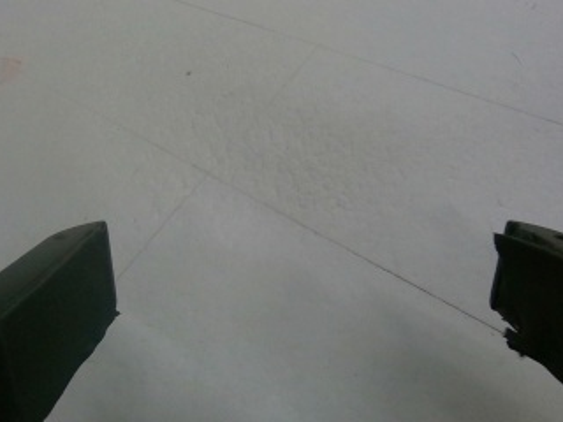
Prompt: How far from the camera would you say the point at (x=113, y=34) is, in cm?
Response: Close to 22.7 cm.

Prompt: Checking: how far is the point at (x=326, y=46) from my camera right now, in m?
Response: About 0.203 m.

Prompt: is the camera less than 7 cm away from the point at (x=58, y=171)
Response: Nope.

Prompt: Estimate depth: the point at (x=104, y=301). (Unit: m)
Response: It's roughly 0.083 m from the lens.

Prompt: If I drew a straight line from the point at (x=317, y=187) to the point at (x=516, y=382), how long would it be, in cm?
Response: My estimate is 9.6 cm.

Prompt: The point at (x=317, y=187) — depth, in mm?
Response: Close to 162 mm.

